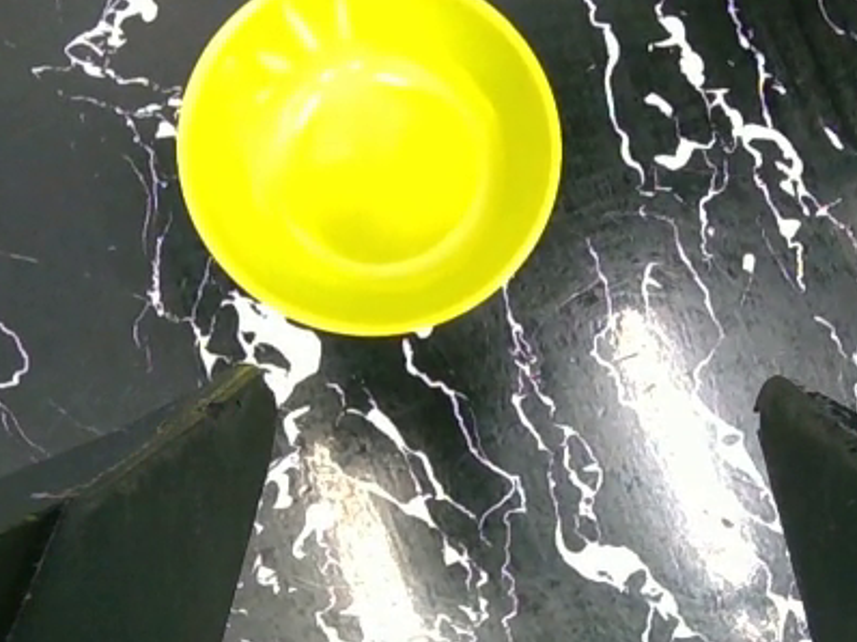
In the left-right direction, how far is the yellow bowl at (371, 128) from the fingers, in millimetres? Left: 54 millimetres.
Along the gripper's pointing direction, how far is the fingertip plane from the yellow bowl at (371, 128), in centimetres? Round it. 15 centimetres.
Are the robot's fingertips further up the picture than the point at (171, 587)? Yes.
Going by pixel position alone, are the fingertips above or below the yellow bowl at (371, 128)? Below.
